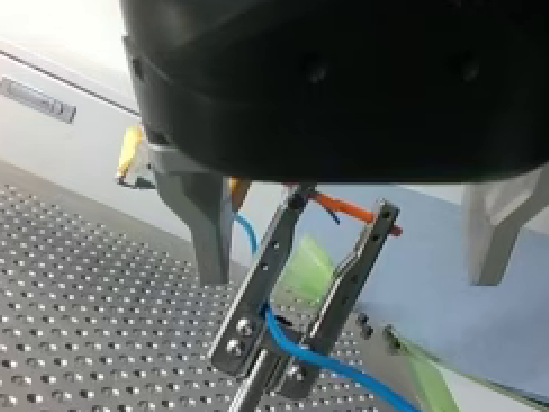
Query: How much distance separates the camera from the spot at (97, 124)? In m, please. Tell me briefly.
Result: Somewhere near 1.10 m.
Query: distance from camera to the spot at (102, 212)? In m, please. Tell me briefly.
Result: Around 0.63 m.
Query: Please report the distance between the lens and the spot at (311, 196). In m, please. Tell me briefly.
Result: Roughly 0.19 m.
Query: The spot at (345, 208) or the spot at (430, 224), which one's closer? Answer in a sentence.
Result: The spot at (345, 208) is nearer the lens.
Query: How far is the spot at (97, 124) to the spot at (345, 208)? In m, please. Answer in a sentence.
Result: The distance is about 0.97 m.
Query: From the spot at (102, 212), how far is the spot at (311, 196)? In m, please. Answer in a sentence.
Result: I'd say 0.47 m.
